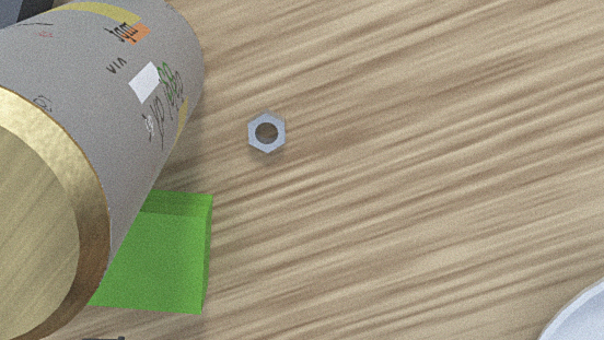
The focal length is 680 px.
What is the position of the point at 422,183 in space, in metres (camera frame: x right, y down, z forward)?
(0.045, 0.005, 0.255)

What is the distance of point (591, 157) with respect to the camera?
0.826 ft

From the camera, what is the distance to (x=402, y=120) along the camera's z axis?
0.246m

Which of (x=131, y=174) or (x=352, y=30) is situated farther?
(x=352, y=30)

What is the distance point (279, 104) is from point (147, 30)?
2.72 inches

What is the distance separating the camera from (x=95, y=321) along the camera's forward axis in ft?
0.906

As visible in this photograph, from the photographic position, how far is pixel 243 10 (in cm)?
23.2

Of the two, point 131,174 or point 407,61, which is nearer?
point 131,174

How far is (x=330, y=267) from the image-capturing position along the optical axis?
10.53 inches

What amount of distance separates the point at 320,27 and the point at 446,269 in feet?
0.350

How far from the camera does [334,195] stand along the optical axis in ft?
0.842

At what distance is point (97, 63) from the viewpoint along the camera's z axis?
5.60 inches

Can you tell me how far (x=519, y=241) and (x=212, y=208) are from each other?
4.64 inches

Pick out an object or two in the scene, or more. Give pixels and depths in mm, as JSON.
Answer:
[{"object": "can", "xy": [54, 157], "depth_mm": 110}, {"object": "nut", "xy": [264, 141], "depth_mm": 245}]

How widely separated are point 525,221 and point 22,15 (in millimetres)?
190

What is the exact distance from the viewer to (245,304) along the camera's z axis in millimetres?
273

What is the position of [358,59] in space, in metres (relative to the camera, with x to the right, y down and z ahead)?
(0.020, -0.039, 0.238)
